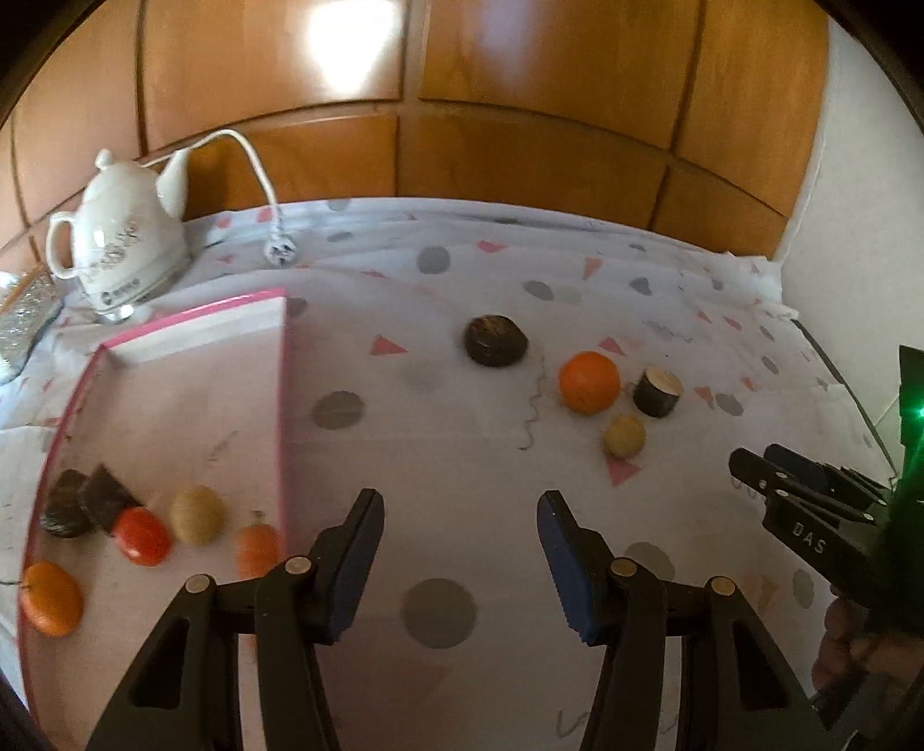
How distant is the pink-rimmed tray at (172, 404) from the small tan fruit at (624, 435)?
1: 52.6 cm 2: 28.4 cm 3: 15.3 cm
2
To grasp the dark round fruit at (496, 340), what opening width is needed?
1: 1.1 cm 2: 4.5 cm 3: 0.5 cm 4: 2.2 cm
2
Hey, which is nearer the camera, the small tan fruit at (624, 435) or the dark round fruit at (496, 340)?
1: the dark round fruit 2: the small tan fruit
2
